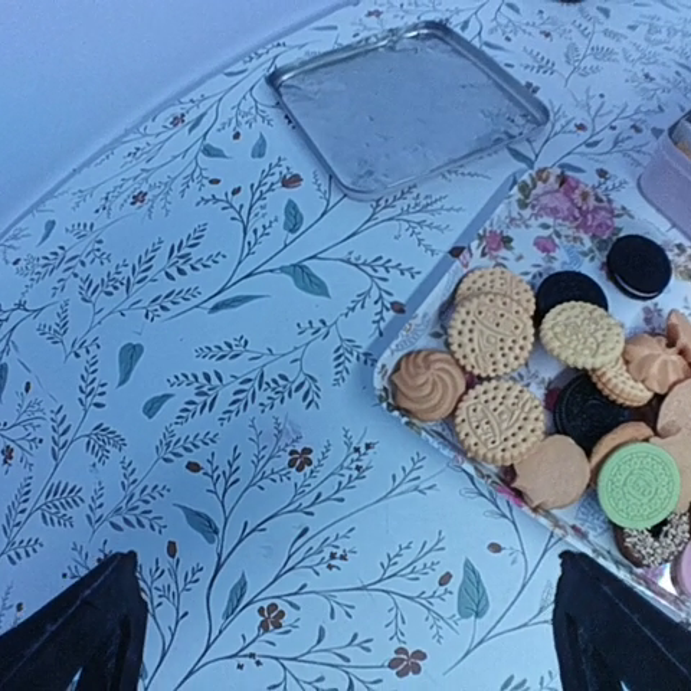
(1) Suppose the green cookie gets nudged to the left in the picture; would it end up more centred? Format: JSON
Solution: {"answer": "yes"}
(2) Going by the picture, should the green cookie be shifted right or left to make it more off-centre? Format: JSON
Solution: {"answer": "right"}
